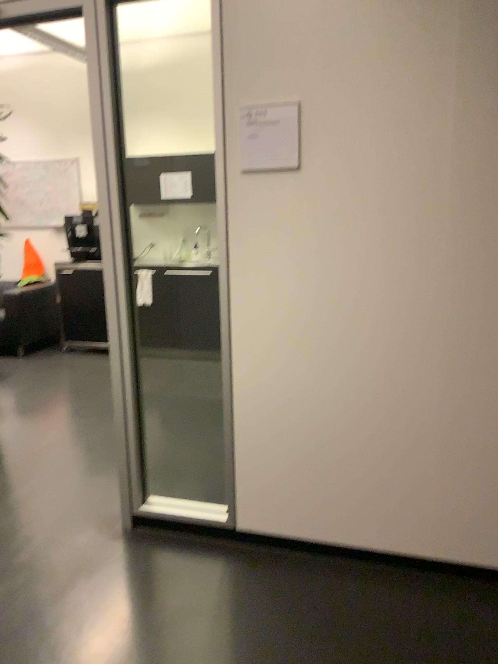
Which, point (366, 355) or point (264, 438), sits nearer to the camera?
point (366, 355)

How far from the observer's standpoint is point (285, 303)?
201 centimetres

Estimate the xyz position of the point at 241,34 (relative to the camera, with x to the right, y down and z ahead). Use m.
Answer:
(-0.02, -0.98, 1.86)

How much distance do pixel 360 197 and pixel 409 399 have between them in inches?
28.5

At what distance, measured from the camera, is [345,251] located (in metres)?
1.91

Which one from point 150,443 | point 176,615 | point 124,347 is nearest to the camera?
point 176,615

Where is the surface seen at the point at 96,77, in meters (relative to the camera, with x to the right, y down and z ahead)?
(-0.56, -0.91, 2.04)

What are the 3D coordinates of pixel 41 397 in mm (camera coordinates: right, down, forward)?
(-1540, 538, 4125)

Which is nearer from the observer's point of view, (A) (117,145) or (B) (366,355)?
(B) (366,355)

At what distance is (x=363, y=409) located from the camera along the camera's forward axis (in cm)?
201

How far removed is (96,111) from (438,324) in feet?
4.81

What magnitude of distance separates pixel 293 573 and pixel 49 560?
0.97 m

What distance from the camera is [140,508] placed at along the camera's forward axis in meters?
2.40

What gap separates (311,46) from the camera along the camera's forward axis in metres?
1.80

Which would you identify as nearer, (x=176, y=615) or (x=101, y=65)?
(x=176, y=615)

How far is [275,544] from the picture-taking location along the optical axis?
2.24 metres

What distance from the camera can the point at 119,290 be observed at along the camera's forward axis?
2.17 meters

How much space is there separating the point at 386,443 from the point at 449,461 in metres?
0.22

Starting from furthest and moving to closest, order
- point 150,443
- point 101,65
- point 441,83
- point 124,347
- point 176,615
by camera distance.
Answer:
point 150,443 → point 124,347 → point 101,65 → point 176,615 → point 441,83

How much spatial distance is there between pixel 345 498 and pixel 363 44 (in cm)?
159

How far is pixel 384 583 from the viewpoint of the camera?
201cm

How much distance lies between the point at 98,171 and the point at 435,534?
1.84 metres

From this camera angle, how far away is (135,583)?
6.74 feet
